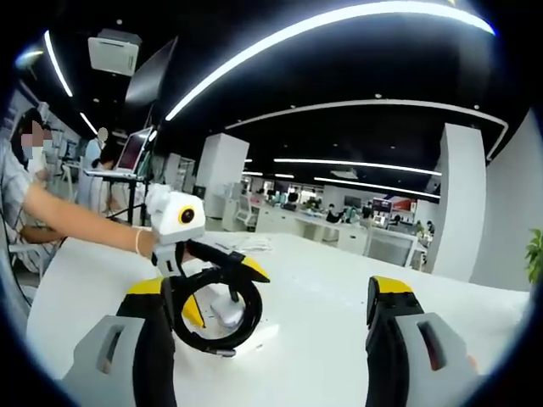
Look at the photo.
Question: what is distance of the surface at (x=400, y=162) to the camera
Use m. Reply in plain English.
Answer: Looking through the camera, the surface at (x=400, y=162) is about 3.516 metres away.

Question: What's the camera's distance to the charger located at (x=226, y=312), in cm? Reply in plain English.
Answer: The charger located at (x=226, y=312) has a depth from the camera of 16.5 centimetres.

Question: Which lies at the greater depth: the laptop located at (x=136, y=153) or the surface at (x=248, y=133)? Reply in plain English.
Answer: Of the laptop located at (x=136, y=153) and the surface at (x=248, y=133), the camera is farther from the surface at (x=248, y=133).

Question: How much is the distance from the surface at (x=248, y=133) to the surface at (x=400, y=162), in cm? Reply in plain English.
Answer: The surface at (x=248, y=133) and the surface at (x=400, y=162) sit about 420.0 centimetres from each other.

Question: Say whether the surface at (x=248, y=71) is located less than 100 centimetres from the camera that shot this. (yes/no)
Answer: No.

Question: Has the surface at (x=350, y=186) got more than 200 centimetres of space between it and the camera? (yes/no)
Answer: Yes.

